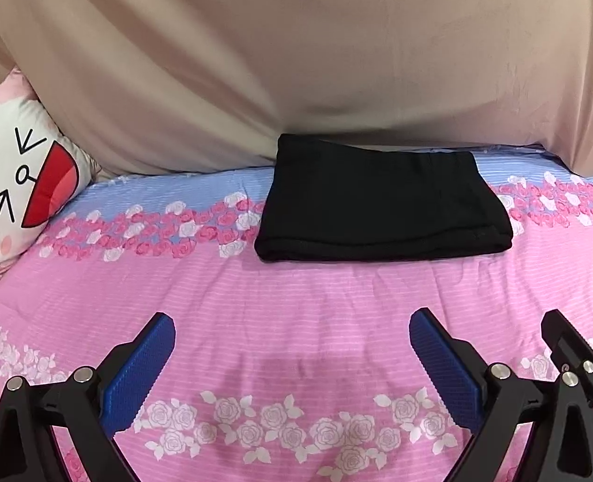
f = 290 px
What's the z-distance of the spot at (409,278) from the camera? Report lengths in cm. -> Relative to the camera, the spot at (409,278) sits at a depth of 29.7 centimetres.
Report the depth value at the spot at (391,232). Report lengths in cm. -> Along the camera's viewing axis, the spot at (391,232) is 29.8 centimetres out.
Looking at this photo, what's the depth of the spot at (522,247)? Report lengths in cm. -> The camera sees the spot at (522,247) at a depth of 29.7 centimetres.
